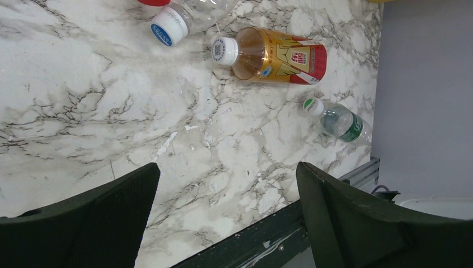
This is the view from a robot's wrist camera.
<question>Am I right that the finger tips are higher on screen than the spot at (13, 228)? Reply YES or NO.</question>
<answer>YES</answer>
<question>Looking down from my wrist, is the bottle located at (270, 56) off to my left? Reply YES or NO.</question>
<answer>NO</answer>
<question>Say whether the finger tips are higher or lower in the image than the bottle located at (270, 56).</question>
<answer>lower</answer>
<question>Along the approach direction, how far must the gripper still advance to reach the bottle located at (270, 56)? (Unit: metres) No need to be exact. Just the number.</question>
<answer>0.17</answer>
